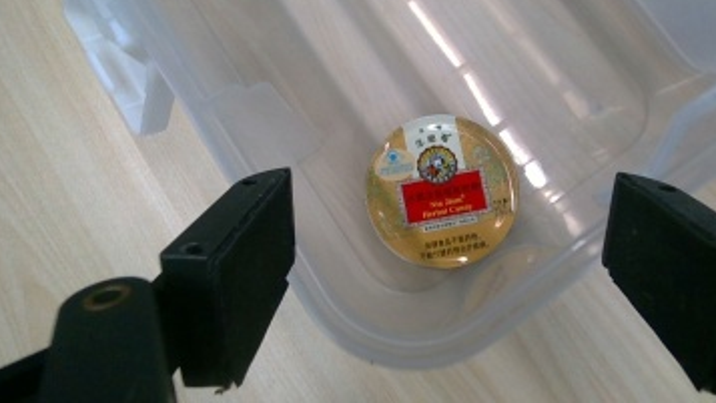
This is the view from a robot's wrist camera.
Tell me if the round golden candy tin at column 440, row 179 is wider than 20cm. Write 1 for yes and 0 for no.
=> 0
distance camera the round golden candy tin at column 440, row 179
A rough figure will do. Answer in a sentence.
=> It's 20cm away.
